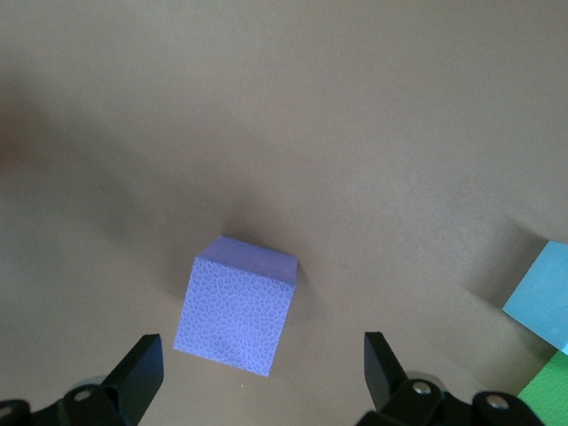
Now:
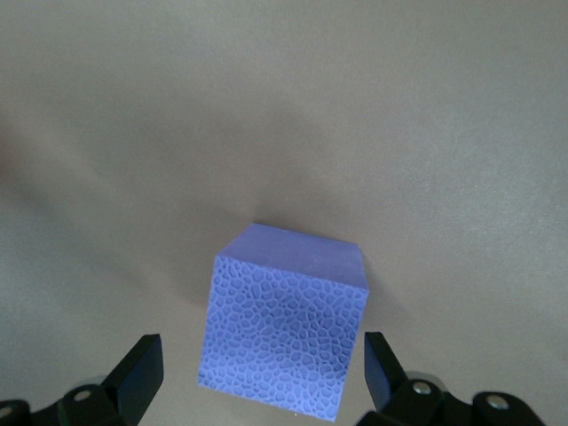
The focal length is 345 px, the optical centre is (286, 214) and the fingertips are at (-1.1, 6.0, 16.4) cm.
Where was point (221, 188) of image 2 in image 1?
[199, 208]
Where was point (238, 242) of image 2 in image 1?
[210, 249]
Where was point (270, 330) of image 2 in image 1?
[228, 310]
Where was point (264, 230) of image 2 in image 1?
[230, 242]
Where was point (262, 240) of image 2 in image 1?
[227, 249]
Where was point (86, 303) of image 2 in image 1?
[82, 291]
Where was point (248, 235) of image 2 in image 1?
[218, 244]
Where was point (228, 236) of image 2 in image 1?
[202, 244]
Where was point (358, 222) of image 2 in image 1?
[297, 240]
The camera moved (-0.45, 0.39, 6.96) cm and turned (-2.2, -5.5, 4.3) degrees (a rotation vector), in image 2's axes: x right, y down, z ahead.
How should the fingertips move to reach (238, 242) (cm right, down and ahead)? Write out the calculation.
Match in image 1: (210, 249)
Lens distortion: small
Corrected for the turn = (210, 249) rotated by (2.2, 5.5, -4.3) degrees = (247, 239)
Parallax in x = 247 - 238 = 9 px, too small to triangulate
Depth by eye ≈ 15.3 cm
Right of the camera = (x - centre x) * depth / focal length = (238 - 286) * 15.3 / 345 = -2.1 cm
Down from the camera = (y - centre y) * depth / focal length = (242 - 214) * 15.3 / 345 = 1.2 cm
From the fingertips = (right, down, depth) - fingertips = (-2.1, 1.2, 15.3) - (-1.1, 6.0, 16.4) = (-1.0, -4.8, -1.1) cm
Between the fingers? no
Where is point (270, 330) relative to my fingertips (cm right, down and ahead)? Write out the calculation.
Match in image 1: (228, 310)
Lens distortion: small
Corrected for the turn = (228, 310) rotated by (2.2, 5.5, -4.3) degrees = (269, 298)
Parallax in y = 298 - 330 = -32 px
Pixels from centre = 298 - 214 = 84 px
Depth = (focal length * move down - pixels from centre * move ahead) / parallax = (345 * 0.39 - 84 * 6.96) / (-32) = (134.55 - 584.64) / (-32) = -450.09 / (-32) = 14.1 cm
Right of the camera = (x - centre x) * depth / focal length = (270 - 286) * 14.1 / 345 = -0.7 cm
Down from the camera = (y - centre y) * depth / focal length = (330 - 214) * 14.1 / 345 = 4.7 cm
From the fingertips = (right, down, depth) - fingertips = (-0.7, 4.7, 14.1) - (-1.1, 6.0, 16.4) = (0.4, -1.3, -2.3) cm
Between the fingers? maybe
